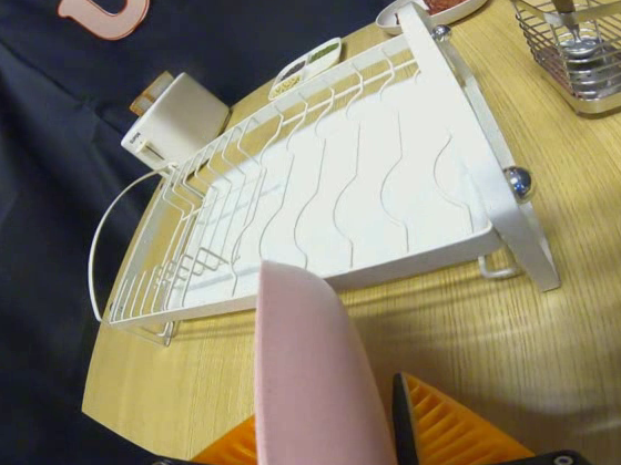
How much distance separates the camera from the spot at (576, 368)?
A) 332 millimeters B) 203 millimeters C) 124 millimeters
C
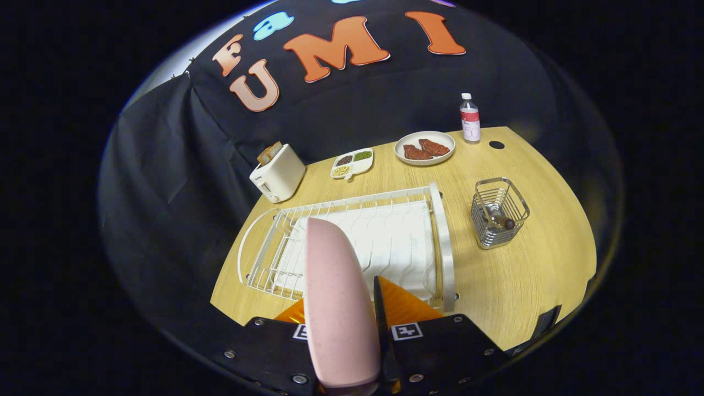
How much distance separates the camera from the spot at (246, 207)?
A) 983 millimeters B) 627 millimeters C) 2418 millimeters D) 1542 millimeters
A
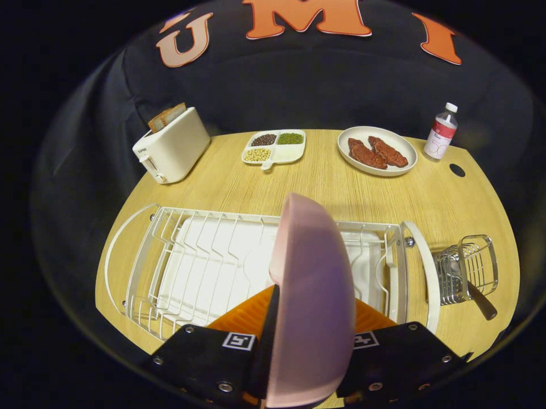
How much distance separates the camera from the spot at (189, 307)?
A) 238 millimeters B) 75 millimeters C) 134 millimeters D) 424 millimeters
A
